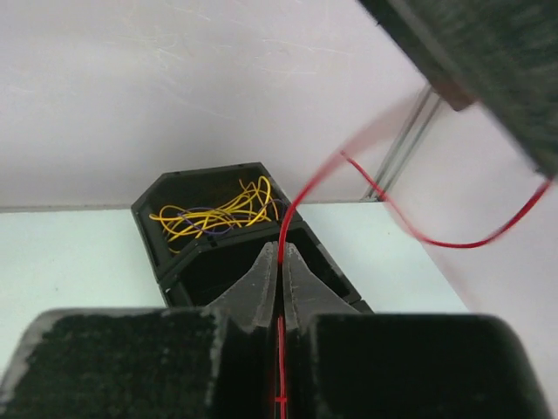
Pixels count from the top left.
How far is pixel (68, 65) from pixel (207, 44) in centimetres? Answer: 15.7 cm.
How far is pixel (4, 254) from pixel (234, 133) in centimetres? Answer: 31.6 cm.
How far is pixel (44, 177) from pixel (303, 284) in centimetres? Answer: 49.7 cm.
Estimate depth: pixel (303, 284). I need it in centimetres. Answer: 9.6 cm.
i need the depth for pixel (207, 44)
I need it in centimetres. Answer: 40.6 cm.
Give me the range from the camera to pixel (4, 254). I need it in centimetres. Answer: 37.6 cm.
